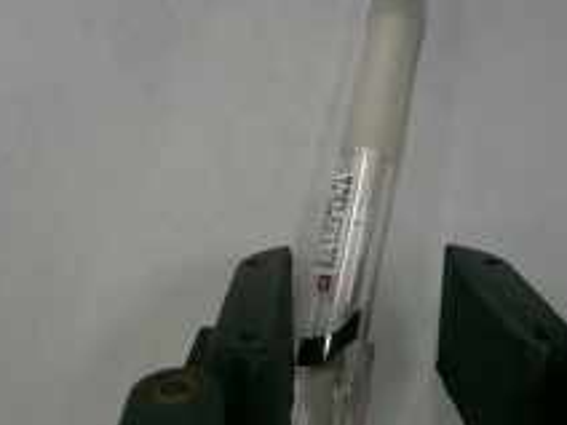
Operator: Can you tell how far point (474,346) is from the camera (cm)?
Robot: 8.1 centimetres.
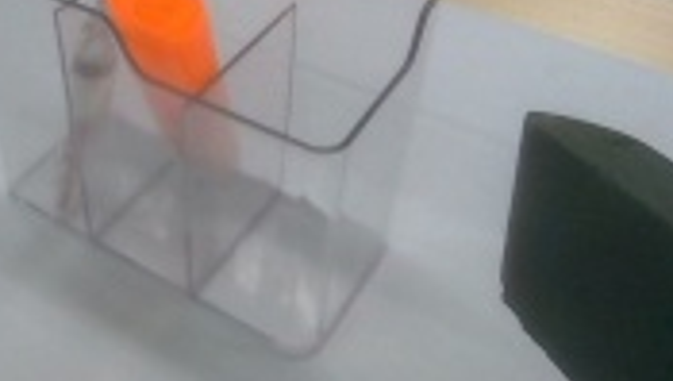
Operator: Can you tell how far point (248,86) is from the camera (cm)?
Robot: 24.2 centimetres.
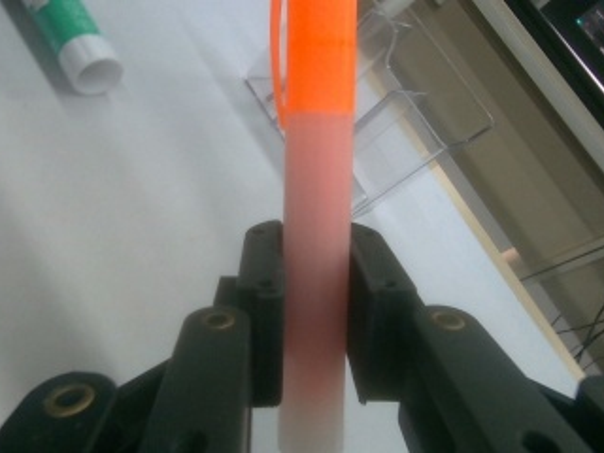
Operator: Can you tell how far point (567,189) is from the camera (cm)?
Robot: 146.5 centimetres.
